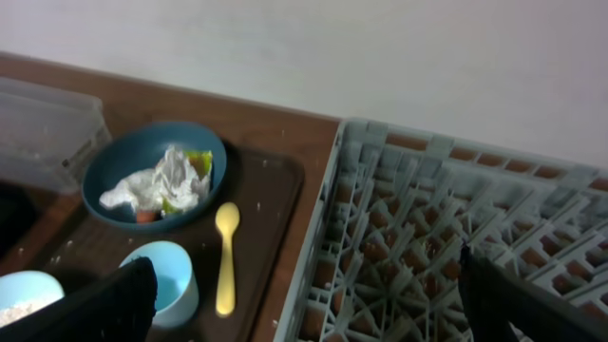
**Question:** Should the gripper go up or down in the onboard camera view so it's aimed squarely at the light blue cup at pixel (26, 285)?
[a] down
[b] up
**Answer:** a

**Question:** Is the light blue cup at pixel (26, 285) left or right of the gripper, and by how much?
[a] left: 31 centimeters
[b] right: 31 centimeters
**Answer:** a

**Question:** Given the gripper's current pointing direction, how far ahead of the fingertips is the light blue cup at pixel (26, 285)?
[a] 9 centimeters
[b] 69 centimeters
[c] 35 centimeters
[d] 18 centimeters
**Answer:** d

